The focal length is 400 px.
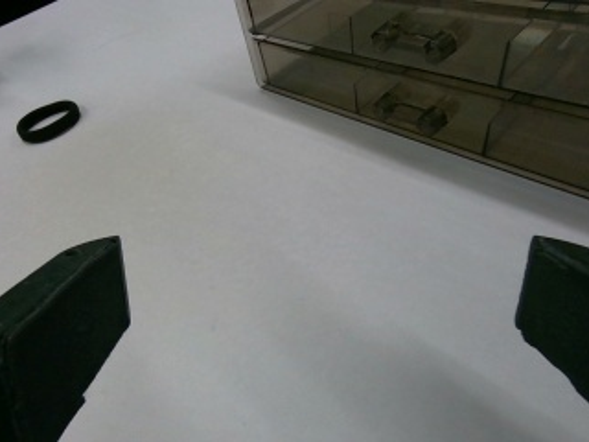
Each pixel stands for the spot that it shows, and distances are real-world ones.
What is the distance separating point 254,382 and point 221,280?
47 millimetres

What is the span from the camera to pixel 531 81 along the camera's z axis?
5.88 inches

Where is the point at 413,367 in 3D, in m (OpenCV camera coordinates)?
(0.039, 0.048, 0.132)

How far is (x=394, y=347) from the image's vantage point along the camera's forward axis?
0.451ft

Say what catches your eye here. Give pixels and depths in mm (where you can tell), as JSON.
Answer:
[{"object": "drawer box", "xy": [483, 83], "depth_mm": 162}, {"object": "black ring", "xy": [46, 118]}]

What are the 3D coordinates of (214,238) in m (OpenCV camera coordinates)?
(-0.038, 0.008, 0.187)

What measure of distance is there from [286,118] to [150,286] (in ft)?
0.413

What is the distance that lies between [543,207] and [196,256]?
0.149 metres

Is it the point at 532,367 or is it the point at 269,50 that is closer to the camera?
the point at 532,367

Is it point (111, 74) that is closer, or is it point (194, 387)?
point (194, 387)

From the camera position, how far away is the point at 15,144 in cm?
28.9

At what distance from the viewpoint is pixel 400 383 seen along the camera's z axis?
129 mm

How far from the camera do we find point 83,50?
1.301ft

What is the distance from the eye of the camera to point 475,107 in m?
0.171

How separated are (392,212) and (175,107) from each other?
6.98 inches

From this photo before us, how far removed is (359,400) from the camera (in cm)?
12.8

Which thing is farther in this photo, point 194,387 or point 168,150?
point 168,150

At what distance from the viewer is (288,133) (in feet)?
0.754
